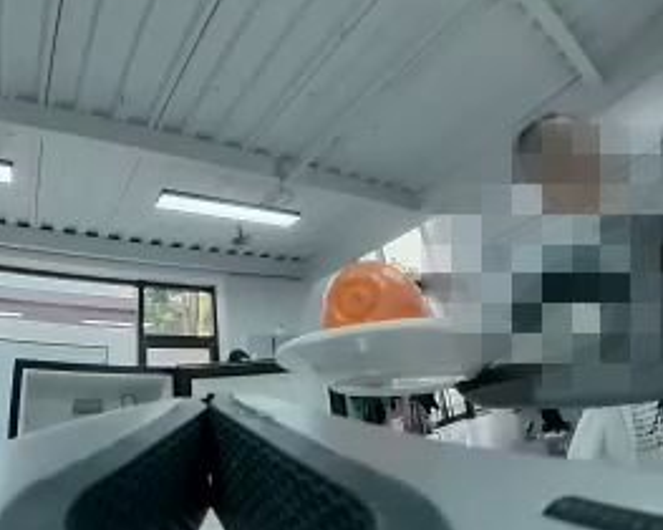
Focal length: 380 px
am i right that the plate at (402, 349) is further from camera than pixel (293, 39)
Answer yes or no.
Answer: no
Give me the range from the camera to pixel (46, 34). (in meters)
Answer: approx. 1.306 m
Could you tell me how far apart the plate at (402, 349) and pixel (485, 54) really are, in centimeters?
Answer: approx. 272.6 cm
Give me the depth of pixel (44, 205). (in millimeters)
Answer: approx. 2644 mm
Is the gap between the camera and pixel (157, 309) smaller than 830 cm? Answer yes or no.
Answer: yes
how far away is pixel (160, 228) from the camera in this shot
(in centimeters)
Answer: approx. 349.6 cm
